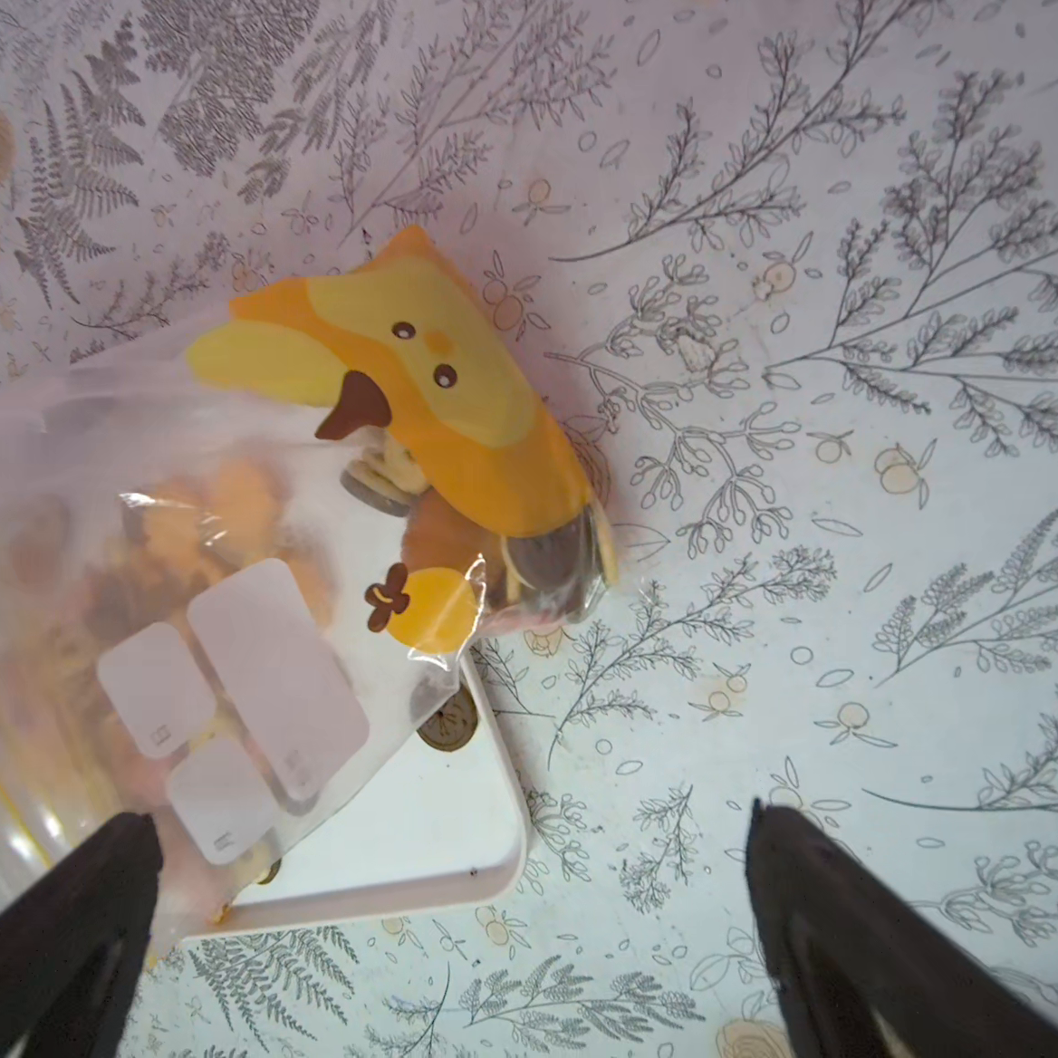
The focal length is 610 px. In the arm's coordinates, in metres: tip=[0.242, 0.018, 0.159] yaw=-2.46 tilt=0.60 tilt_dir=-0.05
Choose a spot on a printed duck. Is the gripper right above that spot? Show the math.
Printed duck: at (420, 365)
Going straight down, the gripper lands at: (638, 620)
Gap right in the picture: about -0.056 m
Gap up in the picture: about 0.083 m
Picture right, in the arm's axes = (cos(yaw), sin(yaw)) = (cos(-2.46), sin(-2.46)) = (-0.777, -0.630)
Picture up, in the arm's axes = (-sin(yaw), cos(yaw)) = (0.630, -0.777)
Move = gap right * picture right + gap up * picture up = -0.056 * (-0.777, -0.630) + 0.083 * (0.630, -0.777) = (0.096, -0.029) m
Target = tip + move = (0.242, 0.018) + (0.096, -0.029) = (0.338, -0.011) m
Length of the move = sqrt(0.096^2 + (-0.029)^2) = 0.100 m
Lined up (within 0.02 m)? 0.100 >= 0.02, so no
